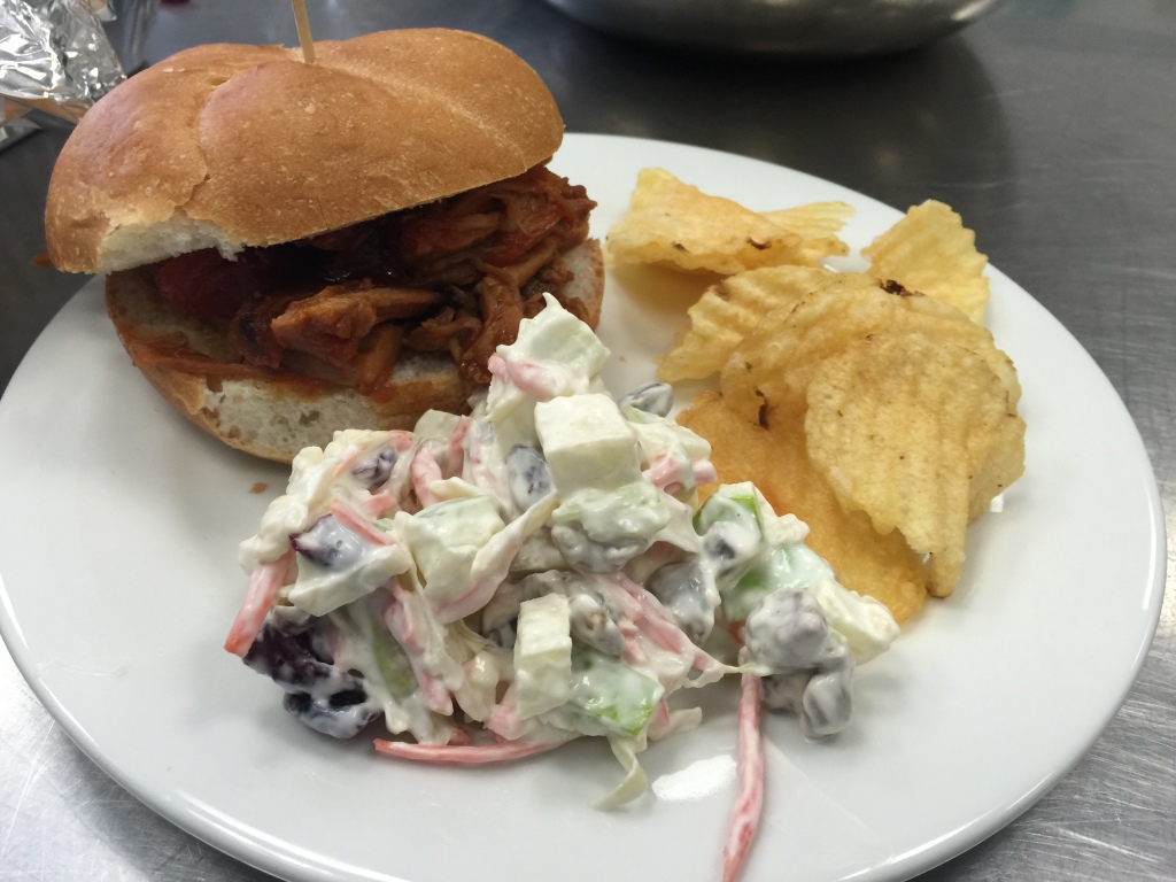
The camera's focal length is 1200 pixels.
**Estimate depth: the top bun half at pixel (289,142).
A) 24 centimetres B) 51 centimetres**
A

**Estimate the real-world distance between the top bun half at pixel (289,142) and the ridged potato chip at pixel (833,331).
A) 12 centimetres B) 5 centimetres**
A

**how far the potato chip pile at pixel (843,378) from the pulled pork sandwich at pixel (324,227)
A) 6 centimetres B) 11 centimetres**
B

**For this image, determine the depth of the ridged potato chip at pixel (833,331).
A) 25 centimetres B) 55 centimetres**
A

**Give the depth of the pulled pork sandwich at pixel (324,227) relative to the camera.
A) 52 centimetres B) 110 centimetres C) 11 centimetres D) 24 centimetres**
D

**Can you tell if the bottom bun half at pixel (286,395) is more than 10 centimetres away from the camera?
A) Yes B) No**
A

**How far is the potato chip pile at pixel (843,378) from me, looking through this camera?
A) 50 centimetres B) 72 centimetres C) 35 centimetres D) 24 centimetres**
D

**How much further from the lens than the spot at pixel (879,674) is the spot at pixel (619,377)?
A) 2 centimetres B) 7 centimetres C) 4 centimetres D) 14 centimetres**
B

